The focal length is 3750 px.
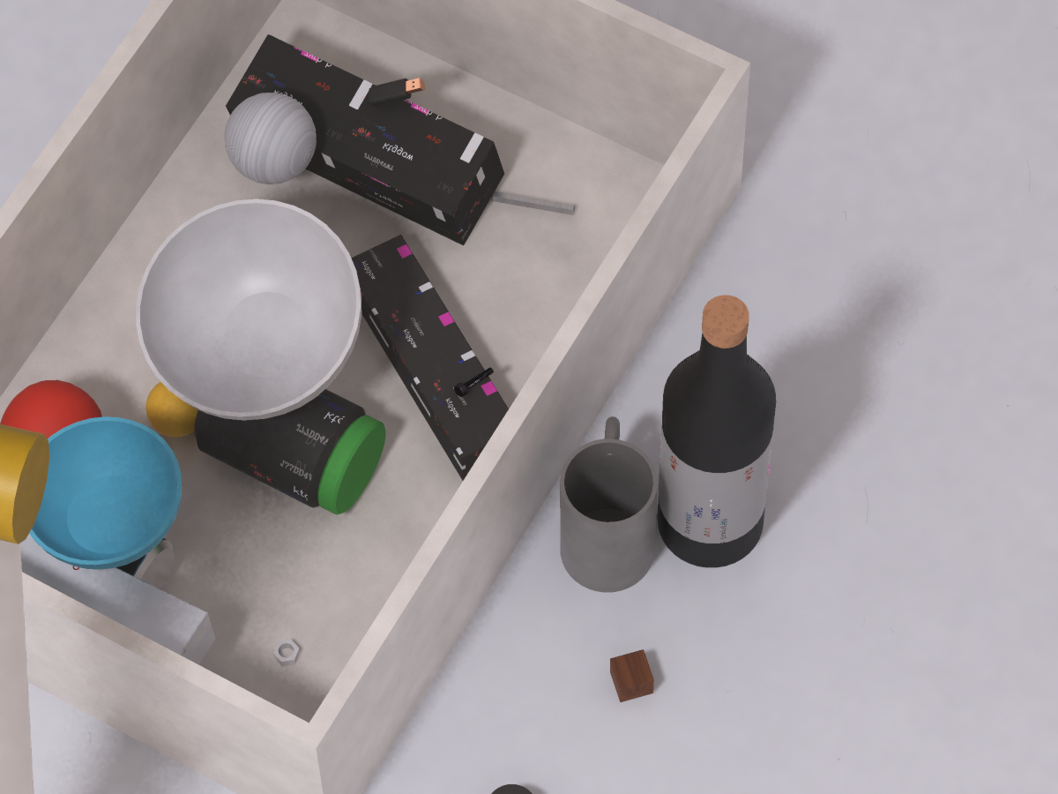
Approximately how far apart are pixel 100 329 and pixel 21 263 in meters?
0.120

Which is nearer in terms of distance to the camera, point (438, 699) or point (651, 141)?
point (438, 699)

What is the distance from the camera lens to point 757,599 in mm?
2651

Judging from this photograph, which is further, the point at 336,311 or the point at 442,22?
the point at 442,22

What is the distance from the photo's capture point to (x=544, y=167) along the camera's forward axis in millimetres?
2816

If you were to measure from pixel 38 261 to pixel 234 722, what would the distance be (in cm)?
41.0

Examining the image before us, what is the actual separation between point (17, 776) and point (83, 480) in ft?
1.205

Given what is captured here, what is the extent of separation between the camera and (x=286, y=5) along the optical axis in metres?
2.886

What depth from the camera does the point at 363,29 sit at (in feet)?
9.431

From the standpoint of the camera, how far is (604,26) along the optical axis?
269.5cm

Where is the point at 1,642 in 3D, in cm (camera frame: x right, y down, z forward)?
(-30.4, 14.2, 216.1)

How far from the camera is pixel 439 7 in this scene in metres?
2.797

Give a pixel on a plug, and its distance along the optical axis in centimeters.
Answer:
(394, 91), 273.8 centimeters

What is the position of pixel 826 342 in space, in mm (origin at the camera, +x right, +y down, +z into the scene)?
(218, -40, 2747)

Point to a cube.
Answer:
[631, 676]

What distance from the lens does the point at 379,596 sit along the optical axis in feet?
8.698

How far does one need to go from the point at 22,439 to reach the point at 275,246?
23.61 inches

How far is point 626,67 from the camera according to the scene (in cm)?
272.7
